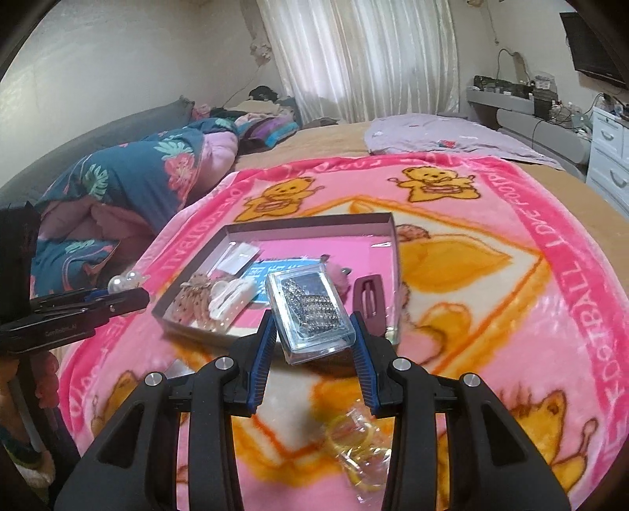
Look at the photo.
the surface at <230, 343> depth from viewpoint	23 cm
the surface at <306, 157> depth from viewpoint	88 cm
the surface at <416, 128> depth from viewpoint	101 cm
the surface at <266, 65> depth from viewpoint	204 cm
